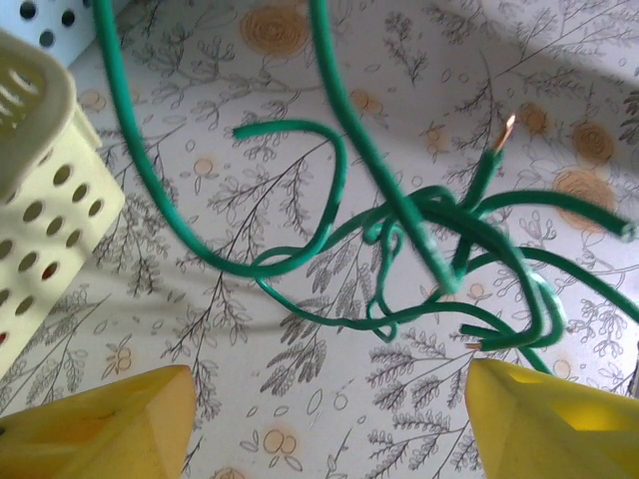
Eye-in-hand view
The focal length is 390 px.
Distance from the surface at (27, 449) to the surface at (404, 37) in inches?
10.0in
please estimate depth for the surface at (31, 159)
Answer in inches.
3.9in
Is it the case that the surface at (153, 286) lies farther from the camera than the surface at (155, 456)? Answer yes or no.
Yes
